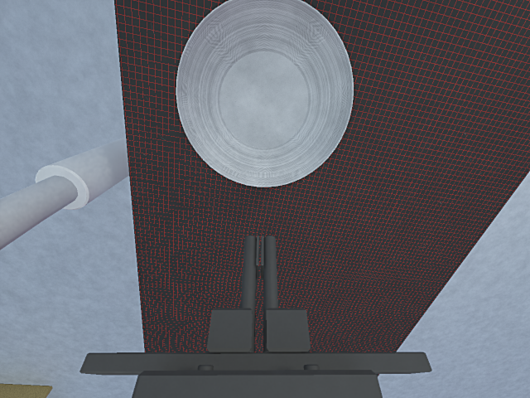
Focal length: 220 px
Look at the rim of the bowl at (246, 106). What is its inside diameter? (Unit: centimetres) 24.2
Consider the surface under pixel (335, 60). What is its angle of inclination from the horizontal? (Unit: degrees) 59
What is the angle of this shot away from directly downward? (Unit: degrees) 26
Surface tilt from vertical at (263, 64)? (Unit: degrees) 90
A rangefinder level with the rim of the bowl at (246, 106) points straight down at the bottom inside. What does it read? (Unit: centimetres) 6.5
